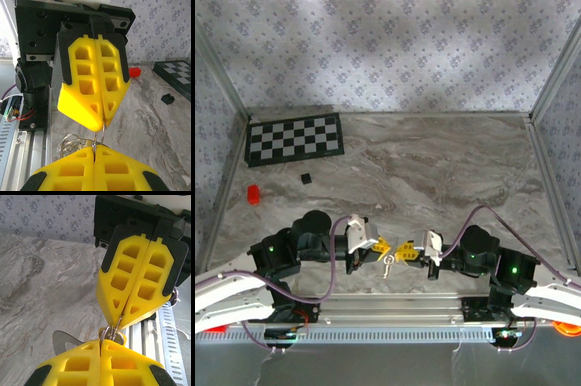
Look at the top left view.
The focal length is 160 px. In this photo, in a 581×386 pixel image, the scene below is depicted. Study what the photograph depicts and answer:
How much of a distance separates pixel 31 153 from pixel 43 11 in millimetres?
324

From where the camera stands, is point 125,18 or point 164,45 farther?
point 164,45

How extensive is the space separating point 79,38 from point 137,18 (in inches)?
26.42

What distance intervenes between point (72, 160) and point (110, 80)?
6.0cm

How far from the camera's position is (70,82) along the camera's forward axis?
97 mm

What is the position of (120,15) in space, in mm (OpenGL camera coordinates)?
(22, 72, -140)

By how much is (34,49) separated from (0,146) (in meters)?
0.313

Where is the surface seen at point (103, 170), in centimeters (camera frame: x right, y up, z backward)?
(0.3, -3.2, -6.6)

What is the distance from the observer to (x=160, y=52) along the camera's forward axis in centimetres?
81.0

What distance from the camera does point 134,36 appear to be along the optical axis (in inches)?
28.53

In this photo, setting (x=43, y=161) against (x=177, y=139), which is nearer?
(x=43, y=161)

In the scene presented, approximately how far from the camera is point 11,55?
66.7 centimetres

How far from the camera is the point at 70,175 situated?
73 millimetres

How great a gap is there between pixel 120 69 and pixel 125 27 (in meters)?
0.059

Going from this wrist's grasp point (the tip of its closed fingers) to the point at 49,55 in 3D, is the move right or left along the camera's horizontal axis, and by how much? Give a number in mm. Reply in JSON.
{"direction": "left", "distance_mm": 43}

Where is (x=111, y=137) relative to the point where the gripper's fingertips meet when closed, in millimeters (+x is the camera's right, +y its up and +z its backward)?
(43, -75, -314)

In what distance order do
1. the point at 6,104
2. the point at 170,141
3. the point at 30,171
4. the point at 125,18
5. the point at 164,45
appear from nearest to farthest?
the point at 125,18
the point at 30,171
the point at 170,141
the point at 6,104
the point at 164,45

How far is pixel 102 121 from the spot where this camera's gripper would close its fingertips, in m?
0.021

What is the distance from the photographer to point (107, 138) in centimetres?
40.3

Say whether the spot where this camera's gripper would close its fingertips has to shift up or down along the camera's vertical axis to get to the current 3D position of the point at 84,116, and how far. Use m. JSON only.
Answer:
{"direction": "up", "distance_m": 0.021}

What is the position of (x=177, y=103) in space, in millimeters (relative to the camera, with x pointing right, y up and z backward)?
(297, -28, -561)

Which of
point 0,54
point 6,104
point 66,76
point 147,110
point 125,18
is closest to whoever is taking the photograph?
point 66,76

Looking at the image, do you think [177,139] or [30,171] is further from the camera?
[177,139]

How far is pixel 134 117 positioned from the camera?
476 mm

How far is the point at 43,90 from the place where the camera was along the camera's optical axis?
406 mm

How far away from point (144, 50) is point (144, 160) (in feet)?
1.907

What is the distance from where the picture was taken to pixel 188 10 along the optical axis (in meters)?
0.699
